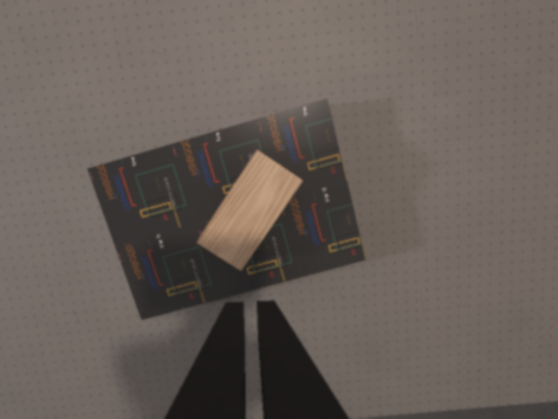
The TCP must translate sideways to align with the book, by 1.5 inches to the left.
Ignoring sideways offset, the block is ahead of the fingertips along the gripper's axis by 5.0 inches.
From the end effector fingertips to pixel x=507, y=214 it is 11.2 inches.
To be aimed dead at the book, I should move in my camera view up.
